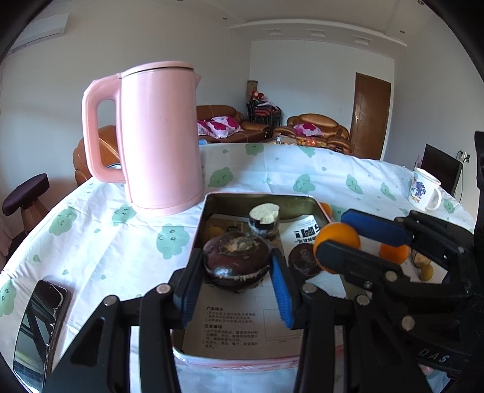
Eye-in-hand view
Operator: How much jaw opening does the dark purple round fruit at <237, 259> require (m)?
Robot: 0.04 metres.
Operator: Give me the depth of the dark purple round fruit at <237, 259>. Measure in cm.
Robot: 10 centimetres.
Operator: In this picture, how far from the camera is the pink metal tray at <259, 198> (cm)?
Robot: 25 centimetres.
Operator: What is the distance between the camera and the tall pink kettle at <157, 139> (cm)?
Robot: 22 centimetres.
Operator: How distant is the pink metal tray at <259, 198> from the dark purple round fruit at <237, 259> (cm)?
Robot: 16 centimetres.
